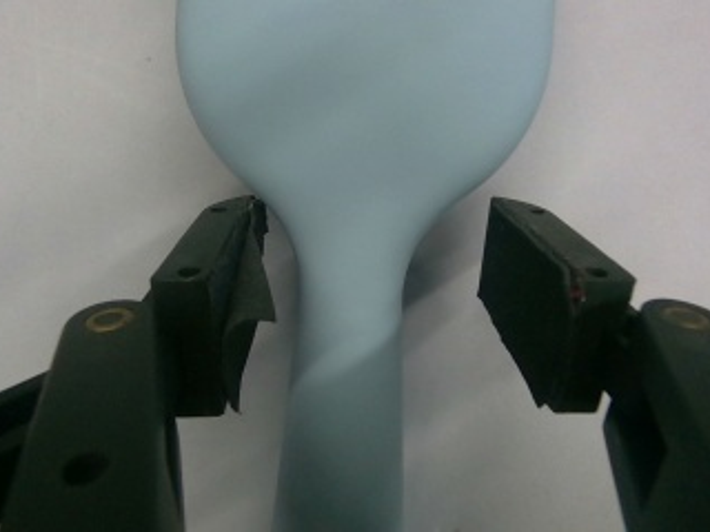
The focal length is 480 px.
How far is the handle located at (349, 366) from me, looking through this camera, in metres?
0.085 metres
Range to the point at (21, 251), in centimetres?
12.0 centimetres
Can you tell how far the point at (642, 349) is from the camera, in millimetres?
68 millimetres
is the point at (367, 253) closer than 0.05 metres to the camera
No
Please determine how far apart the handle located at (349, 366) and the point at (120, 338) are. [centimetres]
3.8 centimetres
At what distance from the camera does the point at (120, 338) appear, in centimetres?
6.5 centimetres
